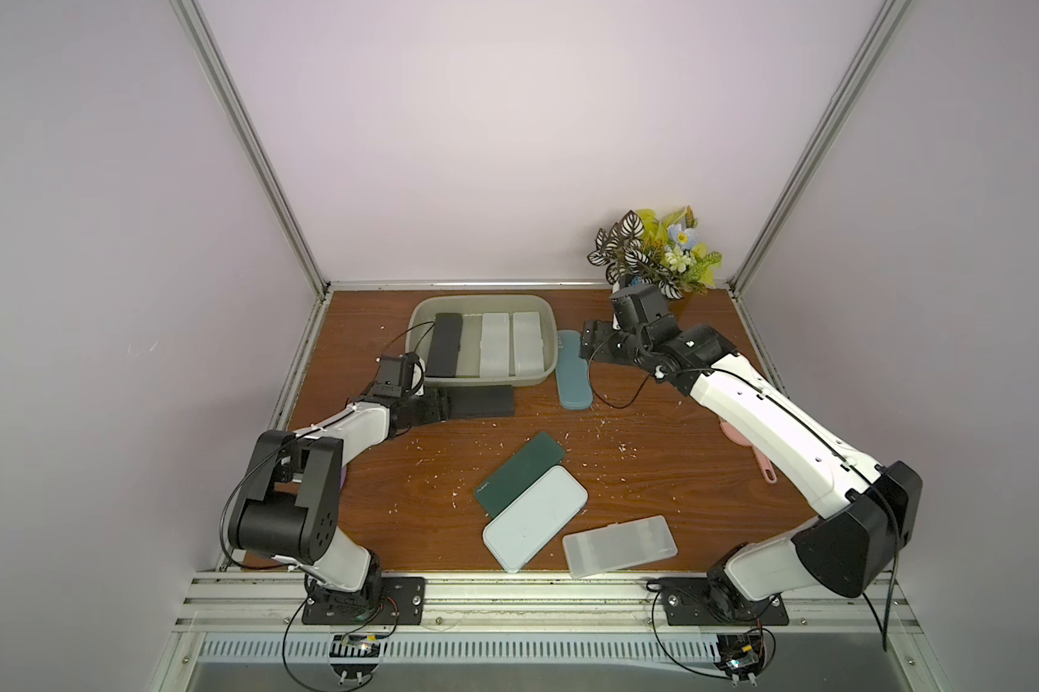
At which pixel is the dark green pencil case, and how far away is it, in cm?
(533, 462), 89.8 cm
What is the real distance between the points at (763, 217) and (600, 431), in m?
0.671
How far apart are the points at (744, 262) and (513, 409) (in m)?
0.761
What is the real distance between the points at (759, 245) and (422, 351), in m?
0.899
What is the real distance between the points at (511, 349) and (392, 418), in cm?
43.0
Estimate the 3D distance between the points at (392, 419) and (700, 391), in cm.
45.4
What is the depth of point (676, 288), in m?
0.883
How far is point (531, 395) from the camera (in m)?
1.011
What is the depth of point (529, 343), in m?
1.076
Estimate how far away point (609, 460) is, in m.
0.913
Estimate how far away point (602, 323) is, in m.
0.697
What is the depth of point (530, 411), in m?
0.988
